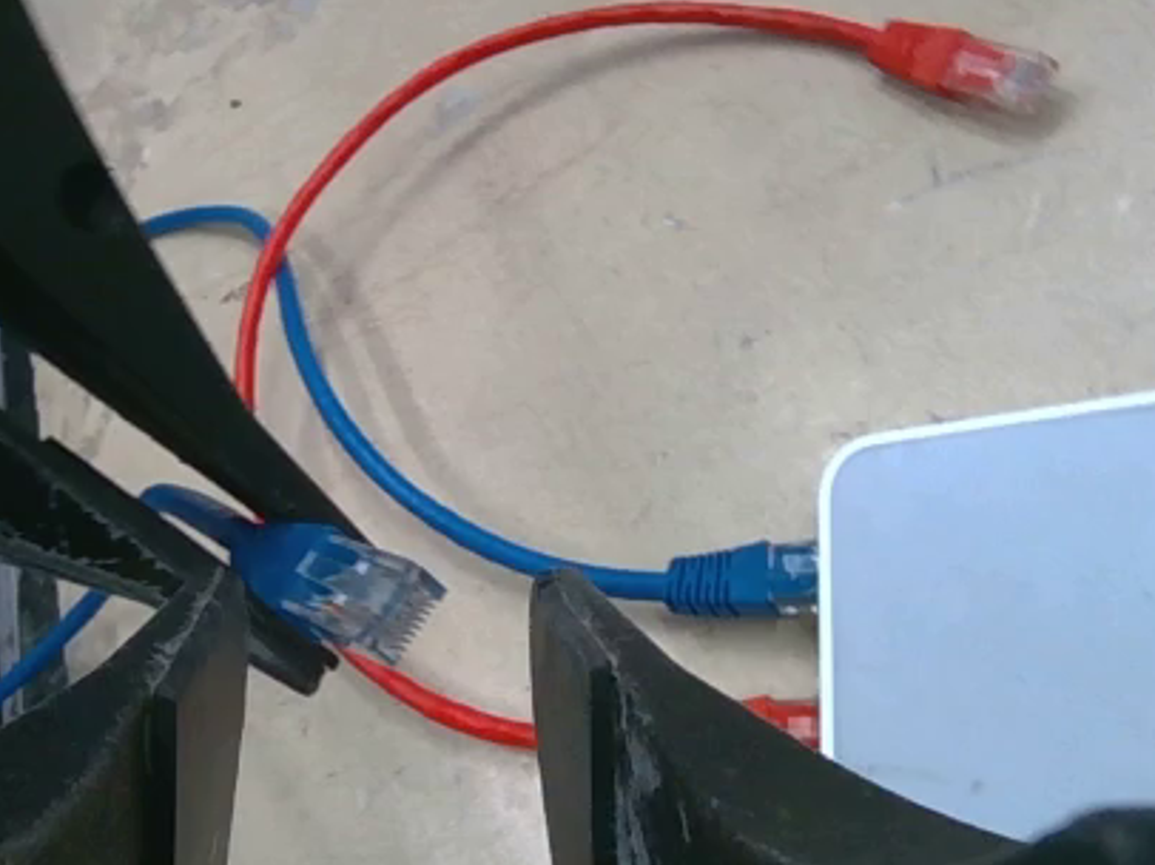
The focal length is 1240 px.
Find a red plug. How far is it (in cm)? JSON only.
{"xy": [960, 66], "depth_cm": 26.2}
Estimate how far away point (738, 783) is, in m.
0.09
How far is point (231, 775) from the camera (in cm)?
13.5
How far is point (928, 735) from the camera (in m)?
0.20
